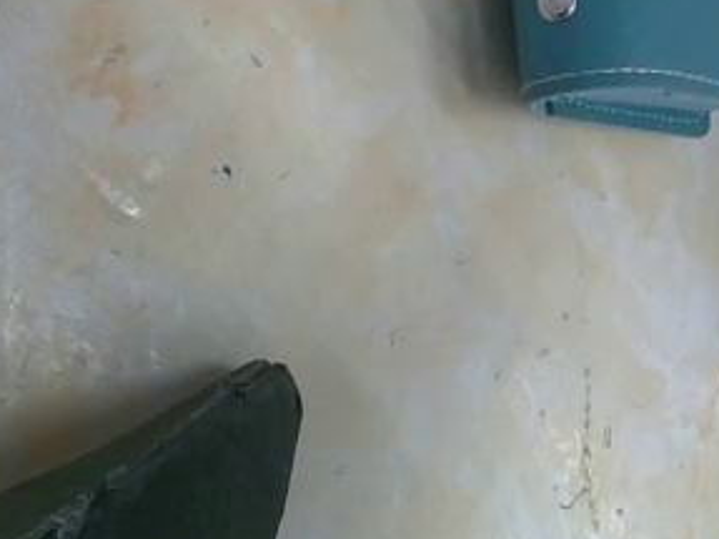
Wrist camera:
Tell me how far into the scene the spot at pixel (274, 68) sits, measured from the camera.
16.3 centimeters

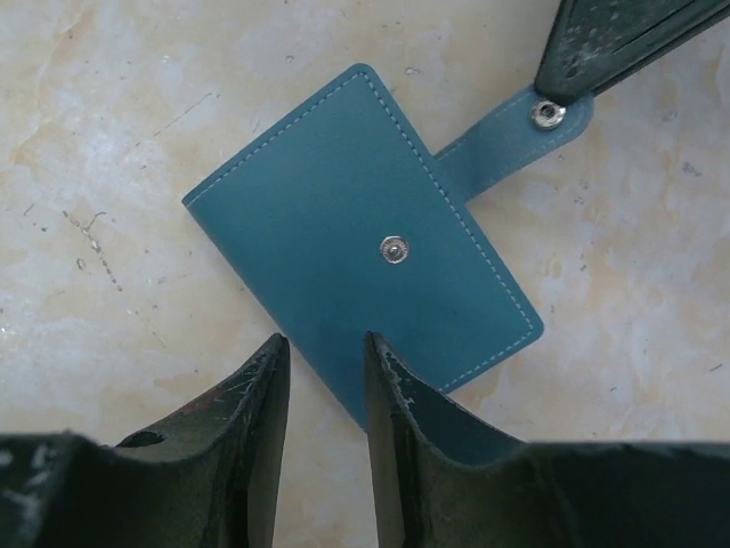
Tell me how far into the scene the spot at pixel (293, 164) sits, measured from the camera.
15.1 centimeters

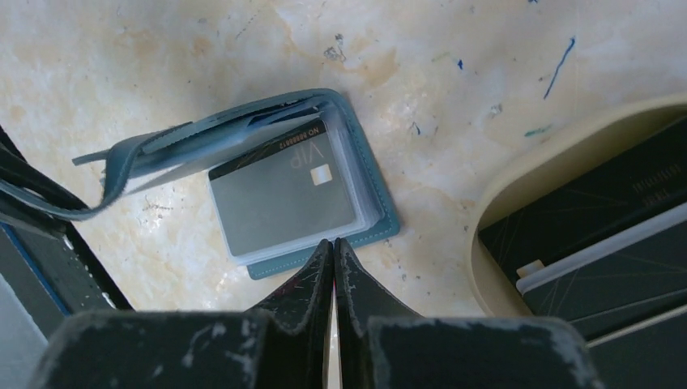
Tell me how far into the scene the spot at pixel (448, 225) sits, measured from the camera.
17.4 centimeters

